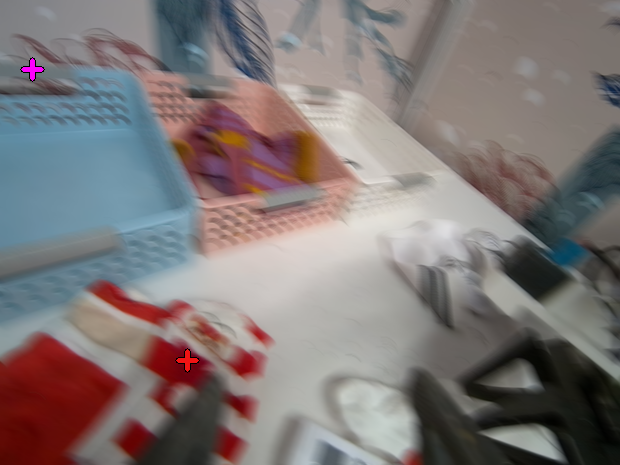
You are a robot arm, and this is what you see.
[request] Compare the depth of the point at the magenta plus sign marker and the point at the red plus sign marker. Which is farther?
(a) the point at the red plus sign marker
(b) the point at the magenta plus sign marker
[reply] b
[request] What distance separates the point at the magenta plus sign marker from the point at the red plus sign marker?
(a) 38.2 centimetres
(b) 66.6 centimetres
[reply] a
